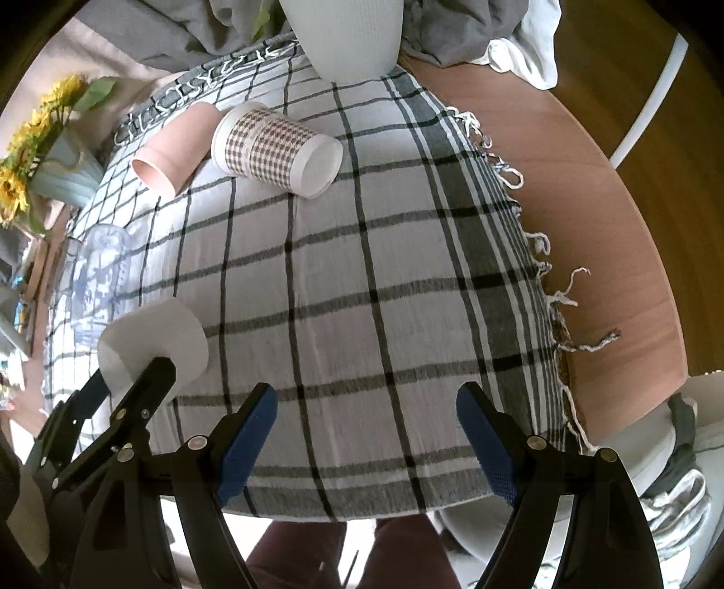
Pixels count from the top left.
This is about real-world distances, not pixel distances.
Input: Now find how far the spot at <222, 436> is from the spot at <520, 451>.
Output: ~9.0 centimeters
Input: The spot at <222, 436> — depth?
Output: Approximately 7.3 centimeters.
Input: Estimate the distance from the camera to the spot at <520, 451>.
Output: Its depth is about 6.5 centimeters.
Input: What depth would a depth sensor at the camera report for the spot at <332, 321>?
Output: Approximately 18.1 centimeters.
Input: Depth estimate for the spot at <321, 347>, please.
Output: The spot at <321, 347> sits about 17.7 centimeters away.
